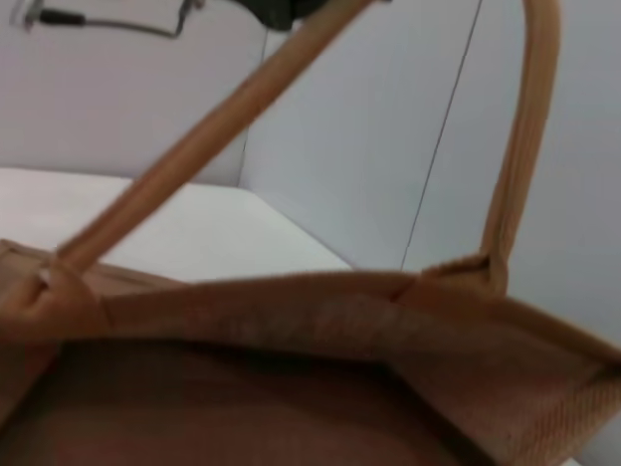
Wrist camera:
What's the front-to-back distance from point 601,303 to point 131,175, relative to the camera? ~41.1 centimetres.
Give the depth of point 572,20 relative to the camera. ~45.8 centimetres.
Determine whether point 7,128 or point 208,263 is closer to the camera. Point 208,263.
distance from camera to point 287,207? ~81.3 centimetres.
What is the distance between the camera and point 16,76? ~72.6 centimetres.
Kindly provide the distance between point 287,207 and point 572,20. ~44.2 centimetres.
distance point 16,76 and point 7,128 ~6.4 centimetres.
